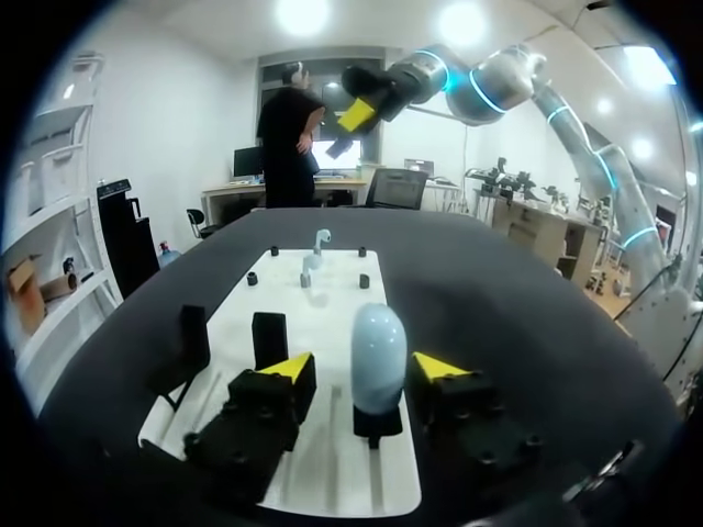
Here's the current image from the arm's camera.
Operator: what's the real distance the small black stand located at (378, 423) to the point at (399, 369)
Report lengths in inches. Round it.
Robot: That's roughly 1 in.
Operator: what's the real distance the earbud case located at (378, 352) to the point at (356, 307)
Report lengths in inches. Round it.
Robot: That's roughly 5 in.
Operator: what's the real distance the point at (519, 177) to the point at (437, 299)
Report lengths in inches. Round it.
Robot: That's roughly 76 in.
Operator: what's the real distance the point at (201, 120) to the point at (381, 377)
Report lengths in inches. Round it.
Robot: That's roughly 106 in.
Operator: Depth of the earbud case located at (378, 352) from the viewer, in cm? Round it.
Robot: Roughly 9 cm from the viewpoint.
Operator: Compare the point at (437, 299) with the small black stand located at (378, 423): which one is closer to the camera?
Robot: Going with the small black stand located at (378, 423).
